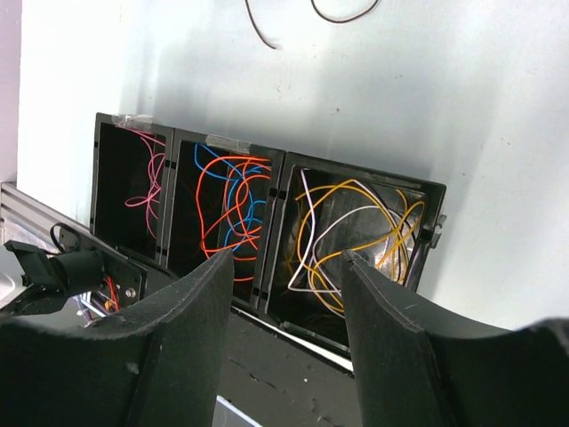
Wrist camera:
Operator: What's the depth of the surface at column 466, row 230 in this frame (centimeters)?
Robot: ~29.1 cm
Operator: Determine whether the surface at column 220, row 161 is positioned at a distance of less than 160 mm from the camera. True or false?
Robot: false
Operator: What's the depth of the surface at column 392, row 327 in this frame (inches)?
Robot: ~2.8 in
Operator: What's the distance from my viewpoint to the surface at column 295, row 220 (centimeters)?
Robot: ~30.5 cm
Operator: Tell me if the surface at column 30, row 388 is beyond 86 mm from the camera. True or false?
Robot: false
